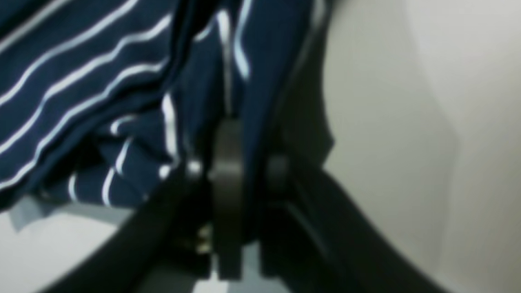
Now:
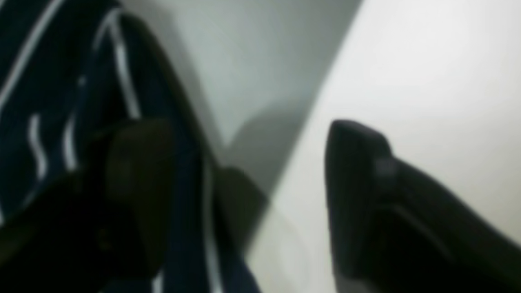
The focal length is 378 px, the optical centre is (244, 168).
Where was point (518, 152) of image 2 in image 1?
out of view
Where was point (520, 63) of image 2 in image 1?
out of view
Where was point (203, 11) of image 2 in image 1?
out of view
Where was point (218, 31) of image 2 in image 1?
out of view
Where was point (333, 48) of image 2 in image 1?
out of view
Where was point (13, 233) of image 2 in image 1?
on the gripper
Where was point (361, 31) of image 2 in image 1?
out of view
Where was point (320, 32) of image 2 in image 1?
out of view
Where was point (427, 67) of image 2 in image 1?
out of view
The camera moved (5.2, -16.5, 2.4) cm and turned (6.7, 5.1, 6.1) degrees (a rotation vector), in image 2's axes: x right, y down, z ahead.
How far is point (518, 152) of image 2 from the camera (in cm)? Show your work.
In image 1: out of view, so can't triangulate
Depth by eye ≈ 10.9 cm
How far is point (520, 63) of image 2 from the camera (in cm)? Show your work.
In image 1: out of view, so can't triangulate
Depth by eye ≈ 11.1 cm
